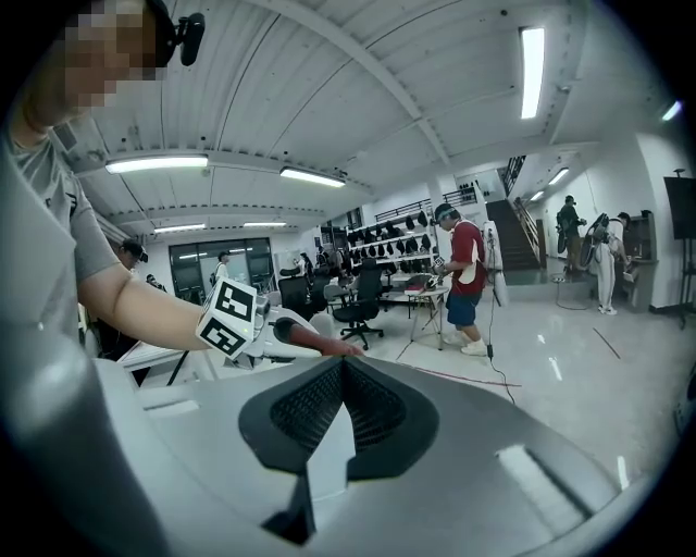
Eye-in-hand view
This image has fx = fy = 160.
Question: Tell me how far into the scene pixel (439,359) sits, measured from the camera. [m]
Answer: around 1.455m

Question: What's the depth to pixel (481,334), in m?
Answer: around 1.660m

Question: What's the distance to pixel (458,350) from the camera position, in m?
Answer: around 1.509m

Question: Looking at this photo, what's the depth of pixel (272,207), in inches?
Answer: around 151.9in

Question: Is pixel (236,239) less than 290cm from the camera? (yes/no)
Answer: no

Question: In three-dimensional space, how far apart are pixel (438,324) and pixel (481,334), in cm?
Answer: around 64.2cm

